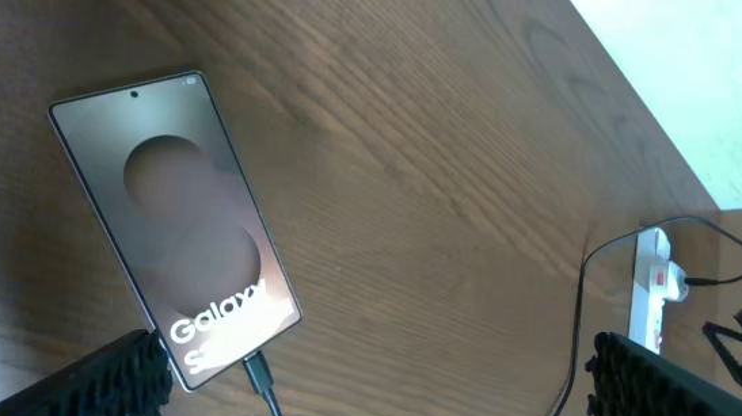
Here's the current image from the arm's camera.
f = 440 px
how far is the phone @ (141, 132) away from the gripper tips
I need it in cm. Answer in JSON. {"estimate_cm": 19.5}
